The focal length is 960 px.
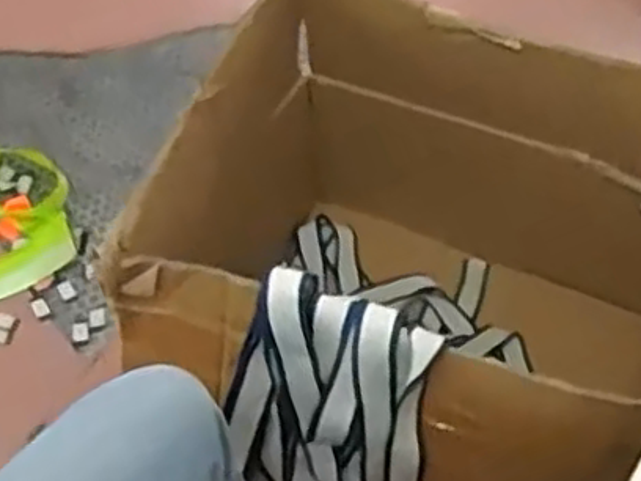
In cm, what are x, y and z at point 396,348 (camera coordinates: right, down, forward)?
(6.5, 9.1, 80.3)

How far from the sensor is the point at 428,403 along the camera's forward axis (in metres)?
0.819

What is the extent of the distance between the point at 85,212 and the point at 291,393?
0.671m

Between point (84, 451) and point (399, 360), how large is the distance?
0.860 ft

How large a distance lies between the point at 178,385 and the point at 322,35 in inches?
18.49

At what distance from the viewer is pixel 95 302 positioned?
135.9cm

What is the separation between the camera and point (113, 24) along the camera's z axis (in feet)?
6.215

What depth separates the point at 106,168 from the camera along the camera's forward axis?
1.454 meters

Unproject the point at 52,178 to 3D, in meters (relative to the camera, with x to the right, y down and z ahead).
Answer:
(-0.383, -0.089, 1.452)

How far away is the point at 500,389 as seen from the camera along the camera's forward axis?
796 mm

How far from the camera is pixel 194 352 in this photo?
3.006ft

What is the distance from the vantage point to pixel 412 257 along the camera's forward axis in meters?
1.350

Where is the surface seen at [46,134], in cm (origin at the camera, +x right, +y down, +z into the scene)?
(-40.0, -15.6, 148.2)

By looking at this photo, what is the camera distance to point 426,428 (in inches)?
33.63

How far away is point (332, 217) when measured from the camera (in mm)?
1340
